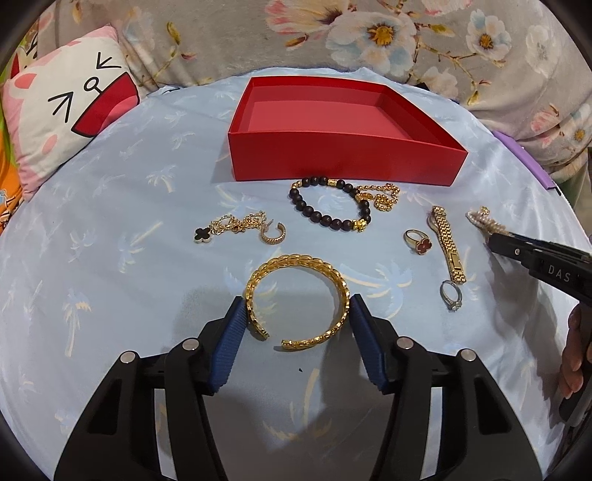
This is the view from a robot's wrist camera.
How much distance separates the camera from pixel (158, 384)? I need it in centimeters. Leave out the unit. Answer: 5.8
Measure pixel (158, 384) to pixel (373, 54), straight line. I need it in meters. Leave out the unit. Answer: 0.642
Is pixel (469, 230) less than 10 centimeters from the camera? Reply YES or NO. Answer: NO
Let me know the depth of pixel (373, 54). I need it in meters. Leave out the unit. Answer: 0.387
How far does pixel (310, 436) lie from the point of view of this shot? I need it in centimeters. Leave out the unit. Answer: 8.1
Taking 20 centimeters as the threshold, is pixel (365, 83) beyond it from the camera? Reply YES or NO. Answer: YES
